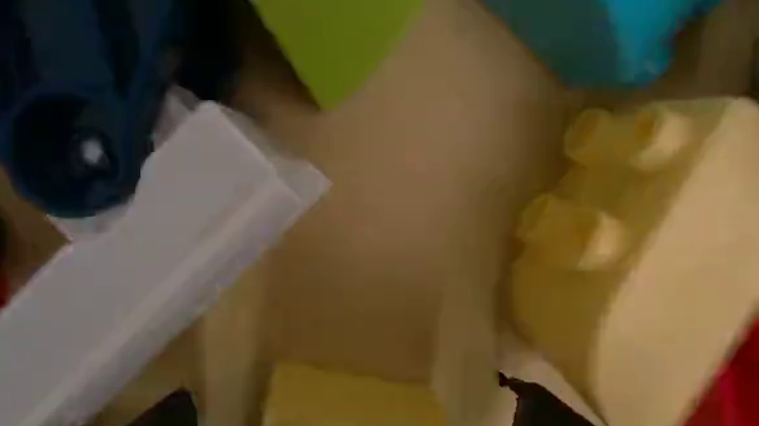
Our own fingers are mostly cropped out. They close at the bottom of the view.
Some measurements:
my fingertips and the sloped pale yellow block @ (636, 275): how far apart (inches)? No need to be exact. Around 2 in to the sloped pale yellow block @ (636, 275).
